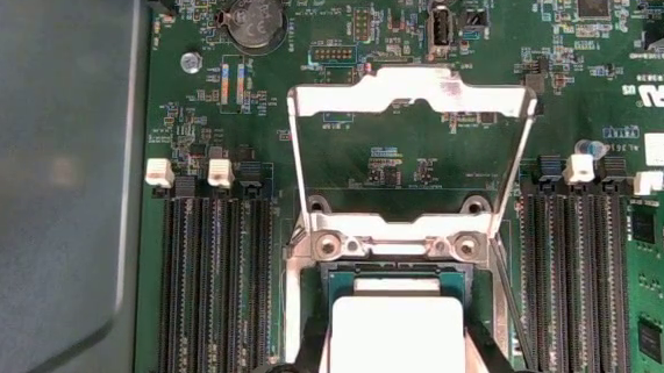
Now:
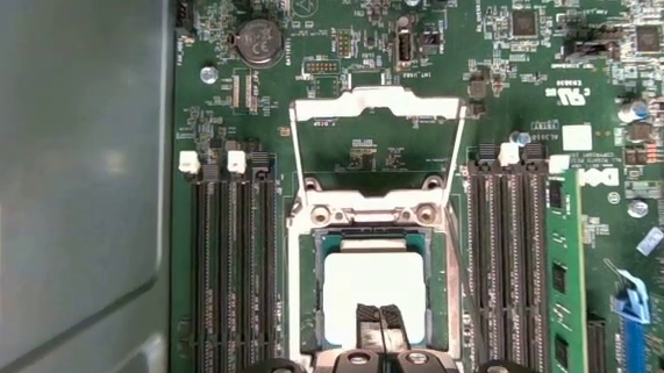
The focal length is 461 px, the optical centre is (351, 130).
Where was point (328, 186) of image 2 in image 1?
[339, 207]
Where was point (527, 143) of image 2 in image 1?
[603, 155]
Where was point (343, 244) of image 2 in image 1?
[358, 284]
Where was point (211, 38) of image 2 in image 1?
[195, 18]
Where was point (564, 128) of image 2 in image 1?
[647, 136]
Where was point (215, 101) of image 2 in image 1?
[199, 96]
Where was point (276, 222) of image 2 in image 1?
[271, 252]
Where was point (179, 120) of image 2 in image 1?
[153, 119]
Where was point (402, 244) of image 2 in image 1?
[435, 286]
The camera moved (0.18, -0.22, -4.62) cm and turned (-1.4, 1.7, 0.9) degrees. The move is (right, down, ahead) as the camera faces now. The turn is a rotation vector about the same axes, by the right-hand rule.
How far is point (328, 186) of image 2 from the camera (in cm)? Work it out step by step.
In image 1: (339, 207)
Lens distortion: small
With the camera's turn undone = (339, 207) rotated by (1.4, -1.7, -0.9) degrees = (326, 196)
Parallax in y = 196 − 186 = 10 px
Pixels from centre = 196 − 130 = 66 px
Depth = (focal length × move down − pixels from centre × move ahead) / parallax = (461 × (-0.22) − 66 × (-4.62)) / 10 = (-101.42 − (-304.92)) / 10 = 203.5 / 10 = 20.4 cm
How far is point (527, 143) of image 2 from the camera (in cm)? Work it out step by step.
In image 1: (603, 155)
Lens distortion: small
With the camera's turn undone = (603, 155) rotated by (1.4, -1.7, -0.9) degrees = (586, 140)
Parallax in x = 586 − 527 = 59 px
Pixels from centre = 586 − 351 = 235 px
Depth = (focal length × move right − pixels from centre × move ahead) / parallax = (461 × 0.18 − 235 × (-4.62)) / 59 = (82.98 − (-1085.7)) / 59 = 1168.68 / 59 = 19.8 cm
